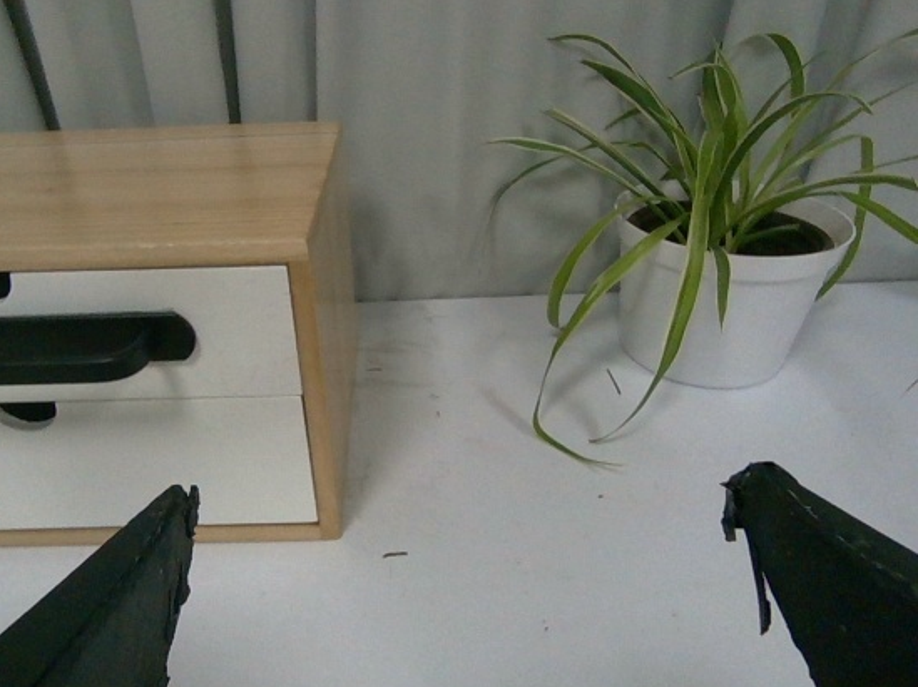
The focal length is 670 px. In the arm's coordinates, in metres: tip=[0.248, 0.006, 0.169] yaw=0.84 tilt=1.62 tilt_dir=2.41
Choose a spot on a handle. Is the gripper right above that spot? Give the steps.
Handle: pixel (69, 348)
Spot straight below the gripper: below the image
Offset right in the image ≈ -0.164 m
Offset up in the image ≈ 0.206 m
Image right, in the arm's axes = (cos(yaw), sin(yaw)) = (cos(0.84), sin(0.84)) = (0.667, 0.745)
Image up, in the arm's axes = (-sin(yaw), cos(yaw)) = (-0.745, 0.667)
Move = offset right × image right + offset up × image up = -0.164 × (0.667, 0.745) + 0.206 × (-0.745, 0.667) = (-0.263, 0.015) m
Target = tip + move = (0.248, 0.006) + (-0.263, 0.015) = (-0.015, 0.021) m
Length of the move = √((-0.263)² + 0.015²) = 0.263 m
Lined up (within 0.02 m)? 0.263 ≥ 0.02, so no
